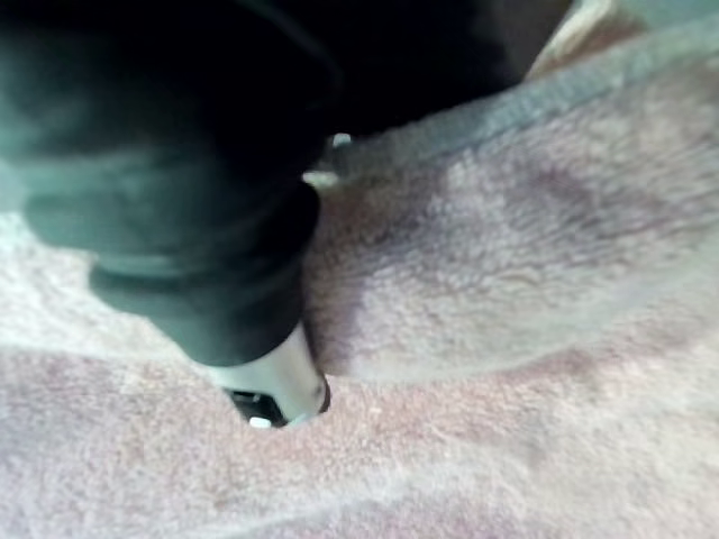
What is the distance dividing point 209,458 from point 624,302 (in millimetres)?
166

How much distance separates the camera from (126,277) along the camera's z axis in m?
0.064

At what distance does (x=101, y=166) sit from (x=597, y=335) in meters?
0.177

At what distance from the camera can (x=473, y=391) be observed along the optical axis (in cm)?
15.2

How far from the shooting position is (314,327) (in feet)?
0.350

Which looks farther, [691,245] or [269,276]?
[691,245]

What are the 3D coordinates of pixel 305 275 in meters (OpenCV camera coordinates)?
(-0.013, -0.002, 0.096)

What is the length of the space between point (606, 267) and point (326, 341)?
84 mm

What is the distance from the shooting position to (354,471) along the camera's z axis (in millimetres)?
149

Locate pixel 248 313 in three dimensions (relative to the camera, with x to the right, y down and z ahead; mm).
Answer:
(-22, 7, 74)

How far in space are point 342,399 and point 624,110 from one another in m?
0.137

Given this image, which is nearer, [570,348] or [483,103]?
[483,103]

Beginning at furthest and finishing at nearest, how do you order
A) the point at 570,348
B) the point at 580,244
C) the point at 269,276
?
the point at 570,348 > the point at 580,244 > the point at 269,276

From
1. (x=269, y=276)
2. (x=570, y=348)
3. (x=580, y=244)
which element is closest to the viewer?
(x=269, y=276)

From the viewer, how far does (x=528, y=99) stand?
0.083m

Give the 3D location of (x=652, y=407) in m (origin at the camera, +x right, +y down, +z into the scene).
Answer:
(0.135, 0.056, 0.149)

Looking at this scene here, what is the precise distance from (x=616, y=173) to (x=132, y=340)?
0.503ft

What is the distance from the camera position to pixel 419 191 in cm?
8.9

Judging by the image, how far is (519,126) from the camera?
3.31 inches

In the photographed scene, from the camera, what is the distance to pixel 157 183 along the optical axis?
0.157 ft

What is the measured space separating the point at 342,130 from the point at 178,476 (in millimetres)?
153

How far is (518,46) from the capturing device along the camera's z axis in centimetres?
6.4

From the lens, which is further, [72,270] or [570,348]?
[570,348]
